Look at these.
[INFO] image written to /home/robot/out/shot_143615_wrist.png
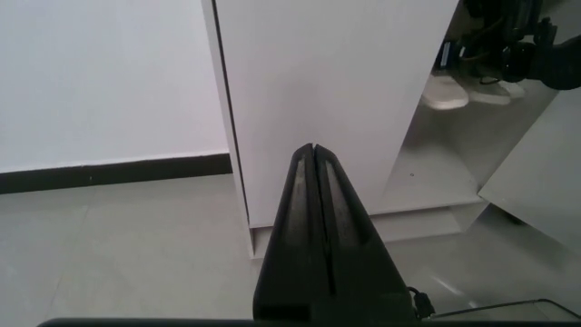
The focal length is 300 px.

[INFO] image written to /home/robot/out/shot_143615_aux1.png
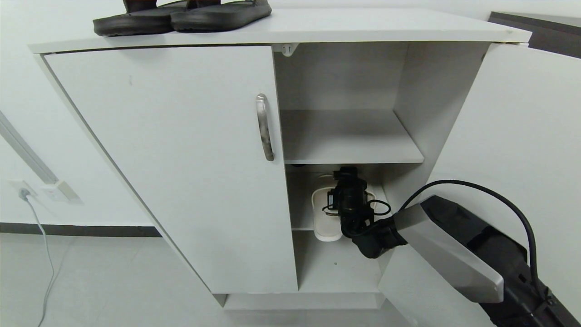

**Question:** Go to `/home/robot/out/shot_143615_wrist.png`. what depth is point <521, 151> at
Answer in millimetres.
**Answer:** 395 mm

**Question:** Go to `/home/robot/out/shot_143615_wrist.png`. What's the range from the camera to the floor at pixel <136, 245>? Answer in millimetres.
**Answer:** 532 mm

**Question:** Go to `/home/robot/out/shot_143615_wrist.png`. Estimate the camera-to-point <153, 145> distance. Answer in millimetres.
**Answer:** 565 mm

